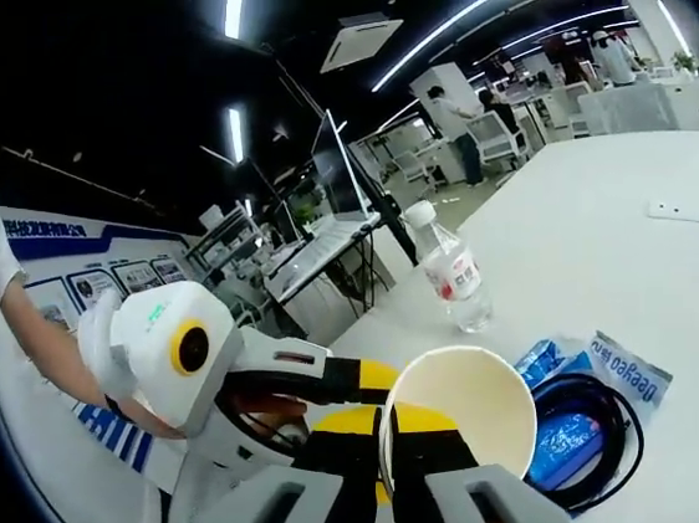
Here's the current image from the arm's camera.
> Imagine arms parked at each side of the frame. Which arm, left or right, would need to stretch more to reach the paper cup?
left
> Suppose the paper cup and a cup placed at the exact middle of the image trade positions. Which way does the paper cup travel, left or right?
left
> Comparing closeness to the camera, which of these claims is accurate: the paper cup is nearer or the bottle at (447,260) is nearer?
the paper cup is nearer
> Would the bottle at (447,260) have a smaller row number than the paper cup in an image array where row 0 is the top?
yes
